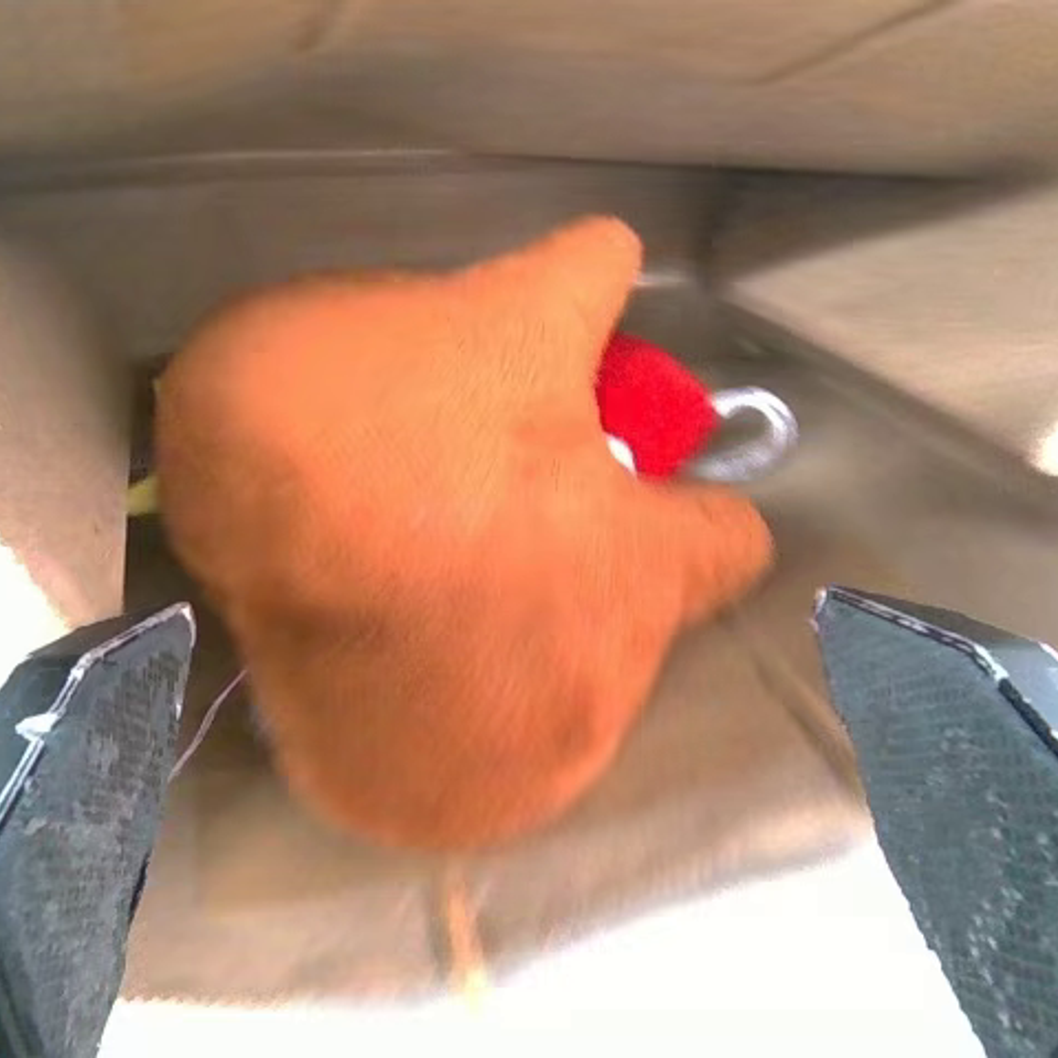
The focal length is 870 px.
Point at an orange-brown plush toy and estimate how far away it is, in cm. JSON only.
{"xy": [452, 594], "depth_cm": 12.9}
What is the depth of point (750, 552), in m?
0.16
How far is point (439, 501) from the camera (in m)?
0.13
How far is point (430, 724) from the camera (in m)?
0.13
